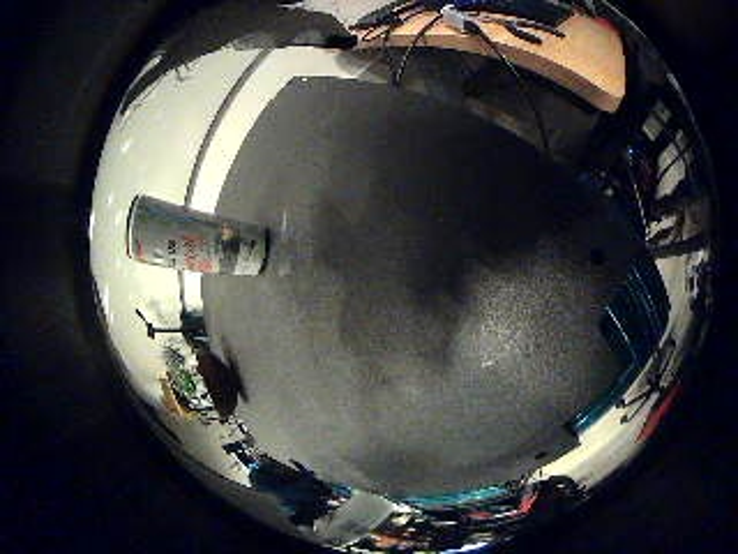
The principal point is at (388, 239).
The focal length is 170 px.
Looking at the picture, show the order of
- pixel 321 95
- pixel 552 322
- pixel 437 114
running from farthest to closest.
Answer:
pixel 321 95
pixel 437 114
pixel 552 322

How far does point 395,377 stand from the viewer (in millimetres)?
88

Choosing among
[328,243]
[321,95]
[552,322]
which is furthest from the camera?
[321,95]

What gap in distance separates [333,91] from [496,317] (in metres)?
0.279

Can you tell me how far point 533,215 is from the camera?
0.071m

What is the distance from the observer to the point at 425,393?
79 millimetres

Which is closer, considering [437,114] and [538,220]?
[538,220]

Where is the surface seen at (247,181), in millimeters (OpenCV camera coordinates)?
(-294, -112, 257)

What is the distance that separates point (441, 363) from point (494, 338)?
31 mm

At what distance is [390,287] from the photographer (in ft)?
0.319

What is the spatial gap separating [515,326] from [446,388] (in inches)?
1.96

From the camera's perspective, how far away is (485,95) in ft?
2.338

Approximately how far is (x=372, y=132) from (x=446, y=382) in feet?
0.564

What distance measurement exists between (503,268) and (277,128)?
14.95 inches

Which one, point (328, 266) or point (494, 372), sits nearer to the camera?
point (494, 372)

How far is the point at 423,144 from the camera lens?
102 mm

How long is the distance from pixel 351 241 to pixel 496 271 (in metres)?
0.088

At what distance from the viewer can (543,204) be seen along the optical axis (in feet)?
0.228

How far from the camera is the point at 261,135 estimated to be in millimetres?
290

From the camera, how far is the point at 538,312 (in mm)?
65

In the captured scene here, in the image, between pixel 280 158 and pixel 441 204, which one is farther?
pixel 280 158

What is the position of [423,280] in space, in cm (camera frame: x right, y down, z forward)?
(1.1, 2.1, 9.0)

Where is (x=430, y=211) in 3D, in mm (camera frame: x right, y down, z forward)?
(15, -15, 93)
